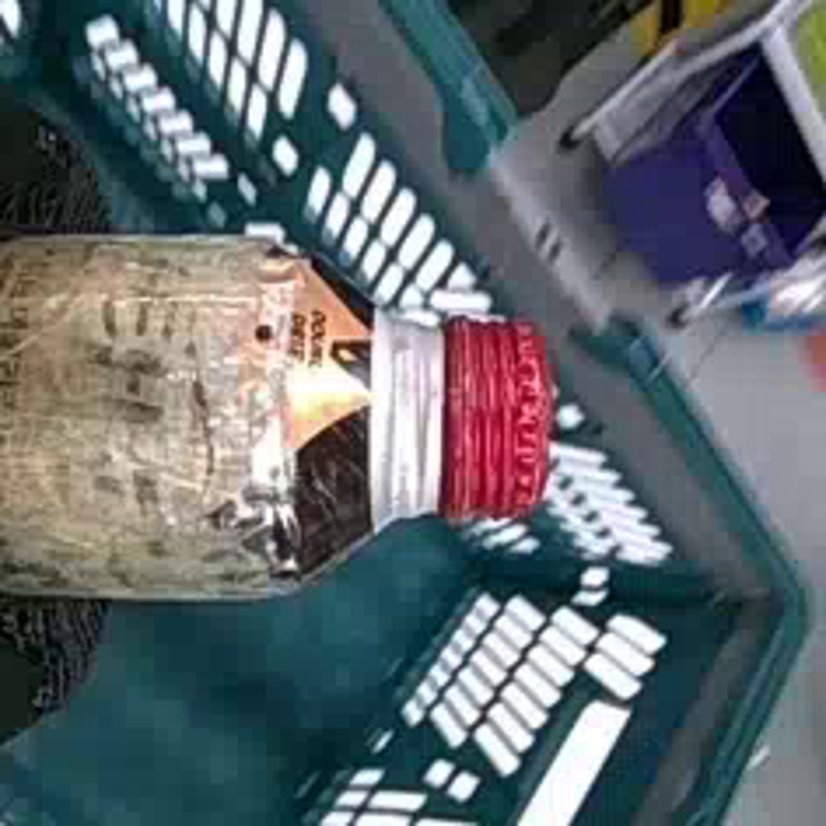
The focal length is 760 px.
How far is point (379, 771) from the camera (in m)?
0.447
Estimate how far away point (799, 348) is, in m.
2.501
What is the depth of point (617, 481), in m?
0.367
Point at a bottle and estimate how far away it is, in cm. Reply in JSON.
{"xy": [131, 418], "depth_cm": 12.6}
